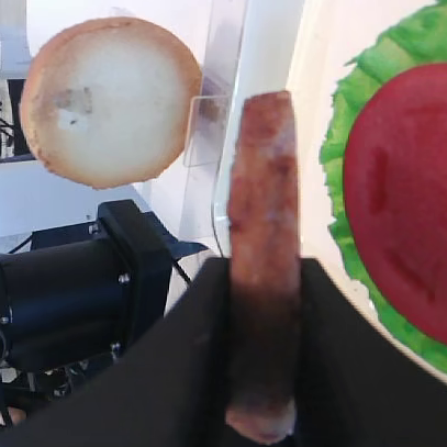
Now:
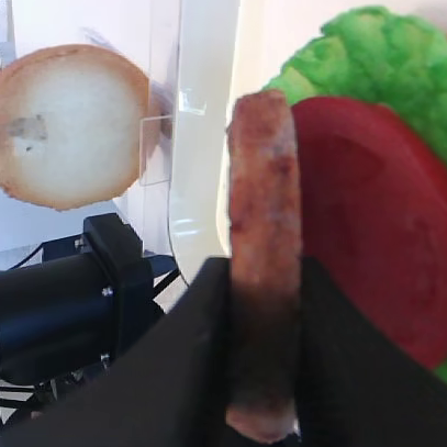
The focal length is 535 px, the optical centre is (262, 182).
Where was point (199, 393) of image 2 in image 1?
on the gripper
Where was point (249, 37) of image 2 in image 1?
[318, 15]
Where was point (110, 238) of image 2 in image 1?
[128, 225]
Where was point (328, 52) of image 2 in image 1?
[438, 21]
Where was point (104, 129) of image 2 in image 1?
[149, 106]
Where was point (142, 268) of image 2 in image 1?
[162, 255]
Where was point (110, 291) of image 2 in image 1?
[127, 278]
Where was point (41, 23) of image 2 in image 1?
[60, 3]
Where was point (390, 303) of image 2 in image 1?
out of view
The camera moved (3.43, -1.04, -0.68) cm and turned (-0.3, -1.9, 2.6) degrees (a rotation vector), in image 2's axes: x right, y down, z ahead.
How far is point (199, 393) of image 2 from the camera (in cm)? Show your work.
Match in image 1: it moves with the camera, so can't triangulate
Depth by eye ≈ 6.9 cm
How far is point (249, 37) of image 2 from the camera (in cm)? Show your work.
Match in image 1: (318, 15)
Lens distortion: small
Without the rotation = (318, 15) rotated by (0.3, 1.9, -2.6) degrees = (328, 8)
Disparity in x = 328 - 249 = 79 px
Pixels from centre = 328 - 262 = 66 px
Depth = (focal length · move right - pixels from centre · move ahead) / disparity = (535 · 3.43 - 66 · (-0.68)) / 79 = (1835.05 - (-44.88)) / 79 = 1879.93 / 79 = 23.8 cm
